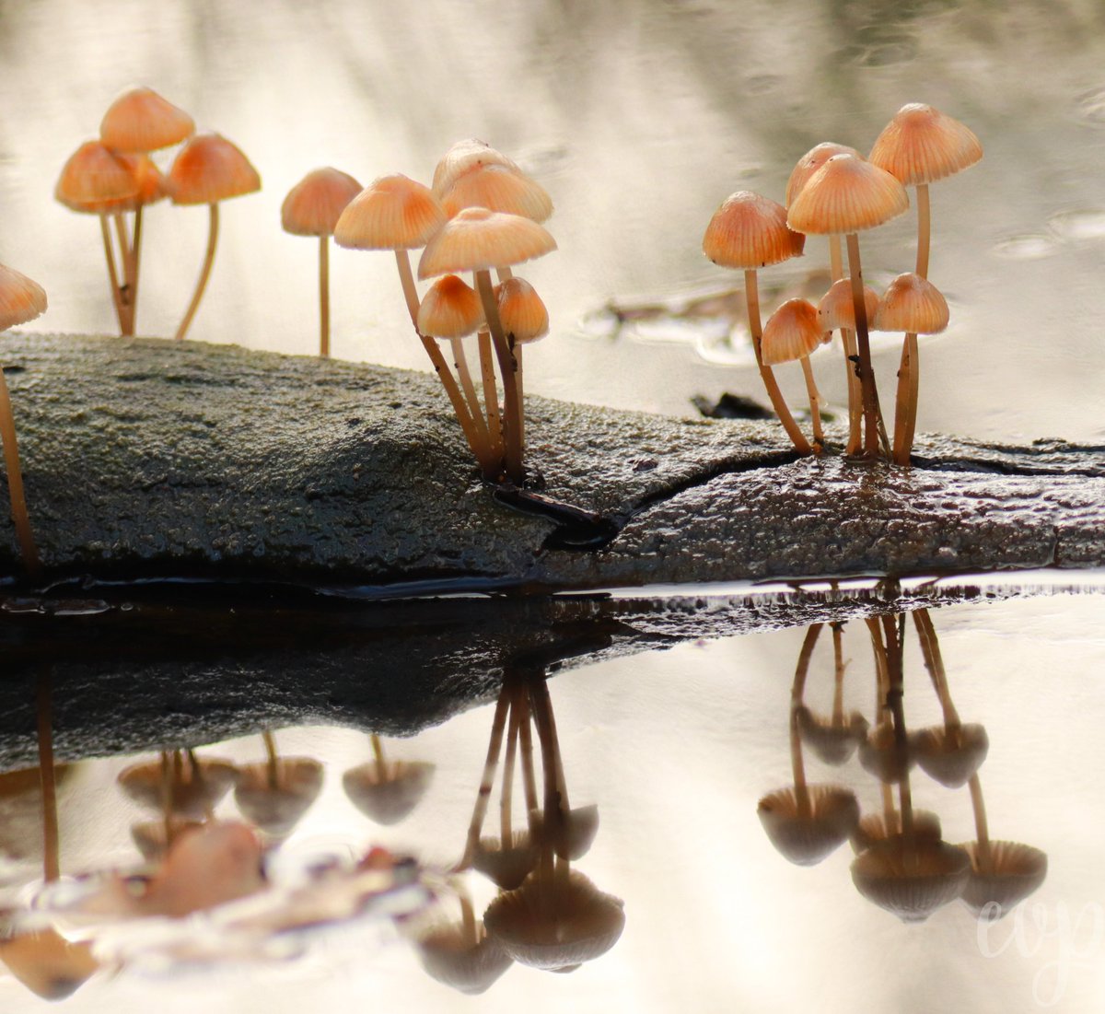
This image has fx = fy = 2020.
estimated depth of the orange mushroom cap at pixel column 482, row 242: 281 mm
pixel column 919, row 847 or the mushroom at pixel column 919, row 166 farther away: The mushroom at pixel column 919, row 166
range to pixel column 337, row 648: 309 mm
pixel column 348, row 552 depth from viewpoint: 324 mm
pixel column 692, row 455 depth from viewpoint: 331 mm
